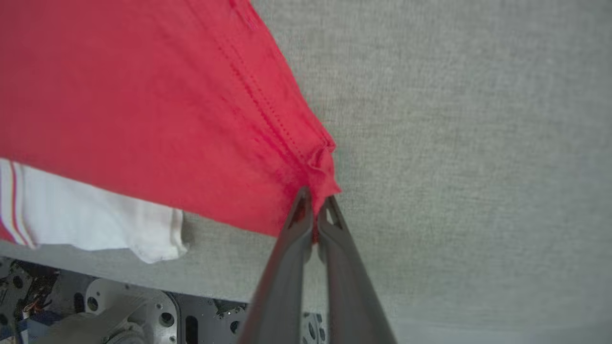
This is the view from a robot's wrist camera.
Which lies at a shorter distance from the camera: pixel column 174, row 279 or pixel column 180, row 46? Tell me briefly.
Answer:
Looks like pixel column 180, row 46.
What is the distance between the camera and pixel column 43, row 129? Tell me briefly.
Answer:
12.0cm, roughly.
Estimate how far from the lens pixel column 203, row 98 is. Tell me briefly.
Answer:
Somewhere near 11.5cm.
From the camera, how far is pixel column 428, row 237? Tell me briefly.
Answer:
The depth is 12.7cm.
